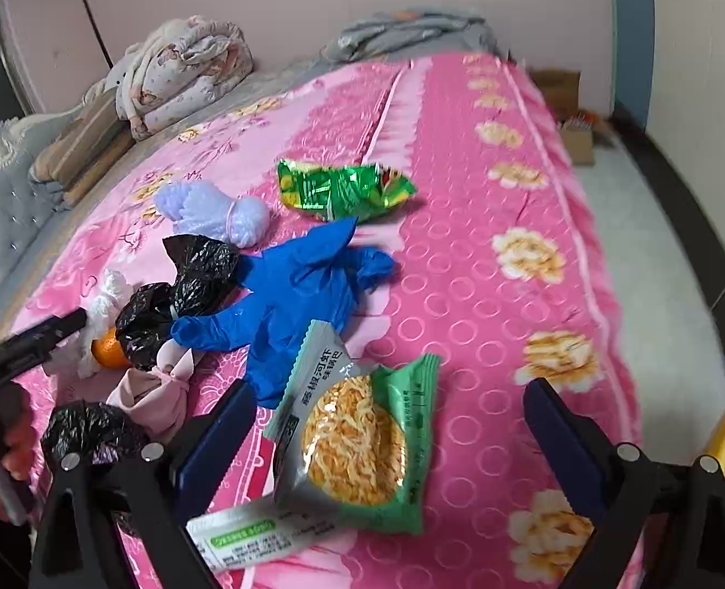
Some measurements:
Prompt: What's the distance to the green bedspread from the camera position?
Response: green bedspread not visible

Prompt: Tell me which of pixel (273,550) and the pink bedspread located at (499,194) sits nearer to the lens.
Response: pixel (273,550)

Prompt: Measure how far the crumpled green wrapper located at (343,188) and pixel (548,124) are from each other.
Response: 12.4 in

Prompt: How far is pixel (539,262) from where the picture was taken?
Response: 7.7 in

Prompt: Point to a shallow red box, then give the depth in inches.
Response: no shallow red box visible

Prompt: Less than 4 in from the camera: is that where the blue glove is?
Response: no

Prompt: Give the depth of pixel (393,373) relative to the camera.
Response: 5.2 in

